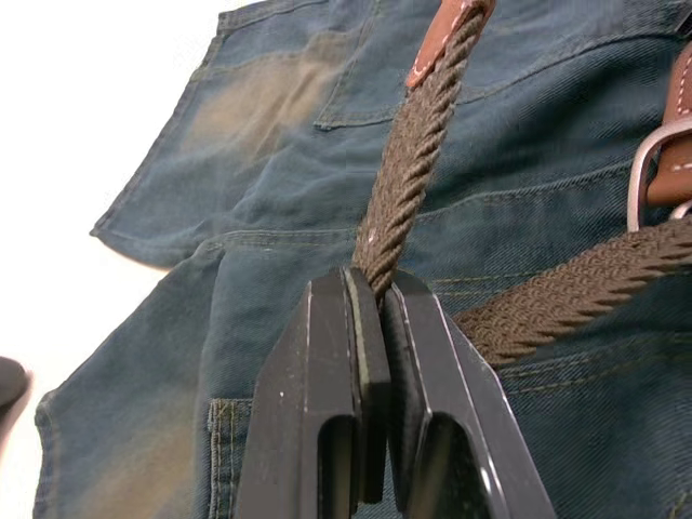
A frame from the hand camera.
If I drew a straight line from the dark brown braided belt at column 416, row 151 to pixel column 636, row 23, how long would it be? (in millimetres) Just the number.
175

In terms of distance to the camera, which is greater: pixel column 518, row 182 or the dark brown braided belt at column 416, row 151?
pixel column 518, row 182

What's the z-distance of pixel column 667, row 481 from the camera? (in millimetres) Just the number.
116

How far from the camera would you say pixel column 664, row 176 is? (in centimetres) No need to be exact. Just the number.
13

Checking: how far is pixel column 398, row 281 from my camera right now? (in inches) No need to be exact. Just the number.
3

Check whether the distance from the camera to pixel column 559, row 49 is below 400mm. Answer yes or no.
yes

